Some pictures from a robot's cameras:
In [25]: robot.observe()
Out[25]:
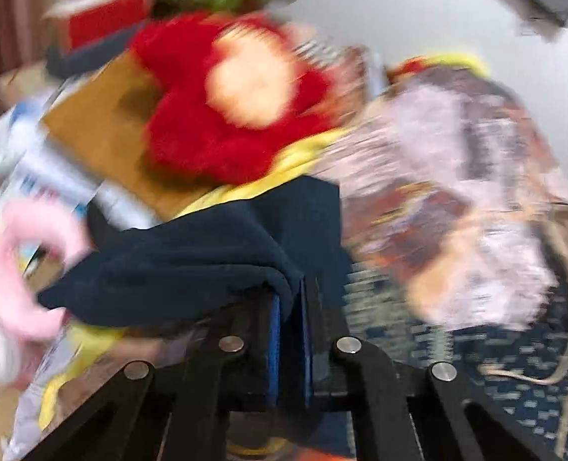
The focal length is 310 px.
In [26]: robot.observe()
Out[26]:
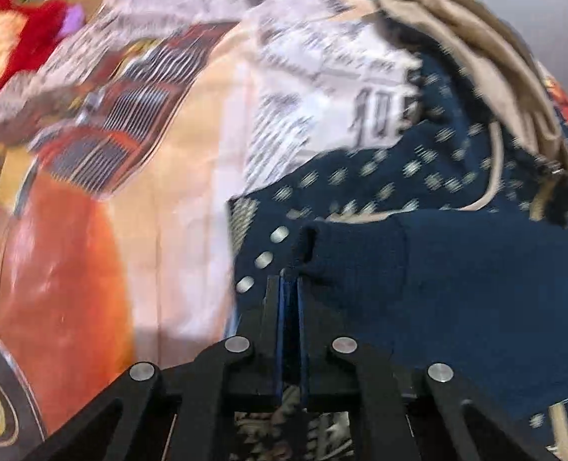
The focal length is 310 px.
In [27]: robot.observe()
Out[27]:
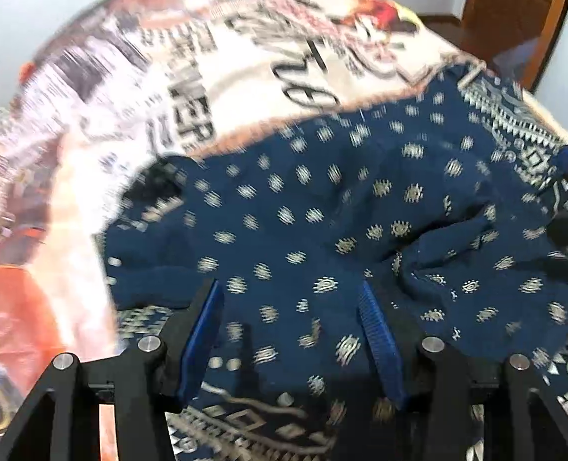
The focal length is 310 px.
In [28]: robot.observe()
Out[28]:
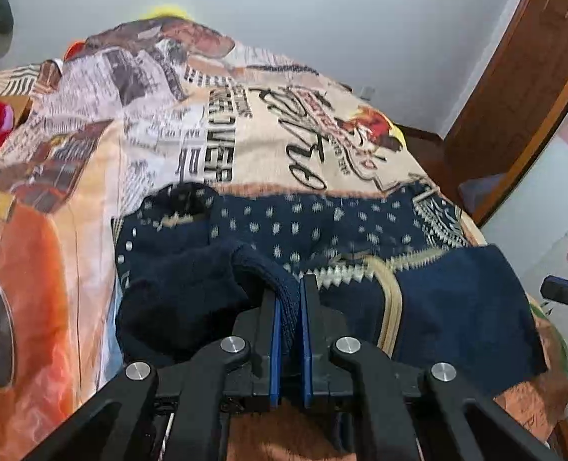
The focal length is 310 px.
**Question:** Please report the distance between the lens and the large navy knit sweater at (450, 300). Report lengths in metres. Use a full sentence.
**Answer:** Measured from the camera, the large navy knit sweater at (450, 300) is 0.219 m away.

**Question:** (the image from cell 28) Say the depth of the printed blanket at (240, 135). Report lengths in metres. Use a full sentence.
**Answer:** The camera's distance to the printed blanket at (240, 135) comes out to 0.435 m.

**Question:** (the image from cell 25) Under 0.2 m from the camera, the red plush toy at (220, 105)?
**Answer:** no

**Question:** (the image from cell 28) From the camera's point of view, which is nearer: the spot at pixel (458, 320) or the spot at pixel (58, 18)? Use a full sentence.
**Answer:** Measured from the camera, the closer of the spot at pixel (458, 320) and the spot at pixel (58, 18) is the spot at pixel (458, 320).

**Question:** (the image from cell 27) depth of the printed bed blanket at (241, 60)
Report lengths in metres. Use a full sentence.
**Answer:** The printed bed blanket at (241, 60) is at a depth of 0.314 m.

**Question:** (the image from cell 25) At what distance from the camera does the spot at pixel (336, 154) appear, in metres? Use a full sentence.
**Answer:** The estimated depth of the spot at pixel (336, 154) from the camera is 0.342 m.

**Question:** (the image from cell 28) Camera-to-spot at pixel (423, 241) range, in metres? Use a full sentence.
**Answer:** The photo places the spot at pixel (423, 241) at a depth of 0.358 m.

